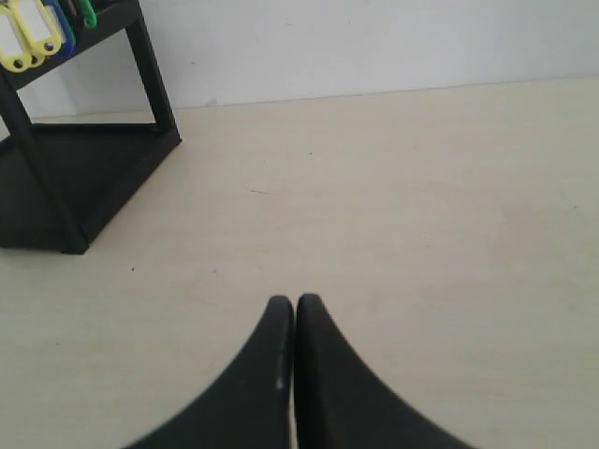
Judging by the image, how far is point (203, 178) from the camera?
53.3 cm

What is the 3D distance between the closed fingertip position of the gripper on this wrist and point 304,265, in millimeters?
273

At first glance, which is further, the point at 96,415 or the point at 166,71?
the point at 166,71

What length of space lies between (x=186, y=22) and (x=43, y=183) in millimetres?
338

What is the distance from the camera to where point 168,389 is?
1.016ft

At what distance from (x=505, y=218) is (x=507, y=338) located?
0.435 feet

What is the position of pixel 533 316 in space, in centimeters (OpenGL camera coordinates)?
(16.1, -7.6, -31.9)

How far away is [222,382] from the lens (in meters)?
0.077

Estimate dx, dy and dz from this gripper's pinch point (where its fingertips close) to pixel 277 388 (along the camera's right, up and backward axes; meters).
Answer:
(-0.003, 0.002, 0.045)

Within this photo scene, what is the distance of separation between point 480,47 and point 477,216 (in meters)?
0.305

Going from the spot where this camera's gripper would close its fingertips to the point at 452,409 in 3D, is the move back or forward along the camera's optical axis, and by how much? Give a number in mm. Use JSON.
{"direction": "forward", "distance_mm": 154}

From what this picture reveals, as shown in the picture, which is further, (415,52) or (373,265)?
(415,52)

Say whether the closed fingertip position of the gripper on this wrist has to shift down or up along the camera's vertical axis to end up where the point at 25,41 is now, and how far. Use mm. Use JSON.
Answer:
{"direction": "up", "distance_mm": 155}

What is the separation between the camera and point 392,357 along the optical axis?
307mm

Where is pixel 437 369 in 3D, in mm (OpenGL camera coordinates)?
(89, -104, -296)

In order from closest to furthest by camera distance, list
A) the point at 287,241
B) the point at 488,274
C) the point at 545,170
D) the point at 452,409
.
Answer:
the point at 452,409 → the point at 488,274 → the point at 287,241 → the point at 545,170

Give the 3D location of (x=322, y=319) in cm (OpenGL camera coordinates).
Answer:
(0.5, -2.5, -10.1)

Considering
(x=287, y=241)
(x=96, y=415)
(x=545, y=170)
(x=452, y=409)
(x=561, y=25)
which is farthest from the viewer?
(x=561, y=25)

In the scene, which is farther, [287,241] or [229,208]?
[229,208]

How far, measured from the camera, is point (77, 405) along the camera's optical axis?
0.308 m

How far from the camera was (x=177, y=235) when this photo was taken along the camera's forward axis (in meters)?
0.450

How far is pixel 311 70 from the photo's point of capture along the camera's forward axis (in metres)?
0.654

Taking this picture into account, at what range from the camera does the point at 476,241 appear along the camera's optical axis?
388mm

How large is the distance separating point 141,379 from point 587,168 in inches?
17.21

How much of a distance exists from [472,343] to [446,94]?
0.414 m

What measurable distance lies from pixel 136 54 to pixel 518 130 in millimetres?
446

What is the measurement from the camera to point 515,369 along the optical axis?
11.36 inches
